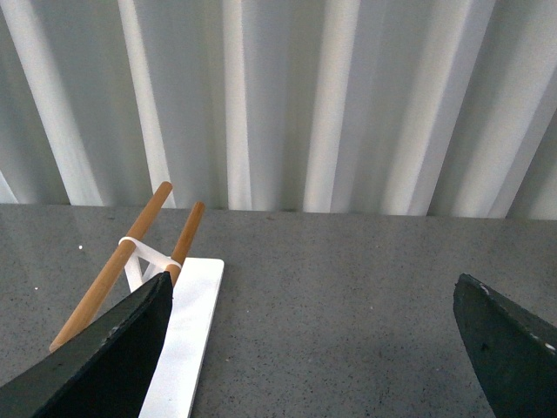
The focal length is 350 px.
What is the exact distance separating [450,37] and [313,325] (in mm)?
442

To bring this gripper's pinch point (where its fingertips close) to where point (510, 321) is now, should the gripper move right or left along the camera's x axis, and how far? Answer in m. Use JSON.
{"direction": "right", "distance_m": 0.044}

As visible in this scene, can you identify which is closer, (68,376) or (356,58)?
(68,376)

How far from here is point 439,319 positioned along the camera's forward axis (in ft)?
1.471

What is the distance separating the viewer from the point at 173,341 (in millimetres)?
395

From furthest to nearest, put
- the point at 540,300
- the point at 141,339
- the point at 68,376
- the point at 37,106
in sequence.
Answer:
the point at 37,106
the point at 540,300
the point at 141,339
the point at 68,376

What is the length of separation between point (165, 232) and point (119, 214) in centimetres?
11.0

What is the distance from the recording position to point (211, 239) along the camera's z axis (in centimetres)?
58.4

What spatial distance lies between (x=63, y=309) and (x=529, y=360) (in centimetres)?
50.0

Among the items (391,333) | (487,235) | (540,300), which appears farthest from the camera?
(487,235)

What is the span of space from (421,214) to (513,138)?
0.657ft

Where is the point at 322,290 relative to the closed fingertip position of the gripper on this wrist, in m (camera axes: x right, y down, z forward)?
(0.053, 0.085, 0.385)

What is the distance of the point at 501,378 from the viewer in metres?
0.081

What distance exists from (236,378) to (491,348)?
32.9 cm

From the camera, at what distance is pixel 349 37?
49.5cm

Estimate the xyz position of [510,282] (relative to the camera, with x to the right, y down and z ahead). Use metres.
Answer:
(0.350, 0.103, 0.518)

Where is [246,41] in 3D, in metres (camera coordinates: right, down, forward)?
(-0.045, -0.246, 0.492)

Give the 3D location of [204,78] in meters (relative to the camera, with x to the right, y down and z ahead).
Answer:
(-0.122, -0.222, 0.569)

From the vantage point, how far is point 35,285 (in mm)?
475

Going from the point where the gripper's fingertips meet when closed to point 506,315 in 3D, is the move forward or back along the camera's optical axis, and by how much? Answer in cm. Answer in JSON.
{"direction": "back", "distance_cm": 2.2}

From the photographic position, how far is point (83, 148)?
0.590 m

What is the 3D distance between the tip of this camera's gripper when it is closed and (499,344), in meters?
0.049

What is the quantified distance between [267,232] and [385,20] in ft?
1.232

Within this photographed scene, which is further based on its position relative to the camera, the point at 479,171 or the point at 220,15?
the point at 479,171

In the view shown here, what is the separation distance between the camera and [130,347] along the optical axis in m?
0.077

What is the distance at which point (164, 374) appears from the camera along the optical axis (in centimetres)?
36.0

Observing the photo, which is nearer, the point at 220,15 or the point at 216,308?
the point at 216,308
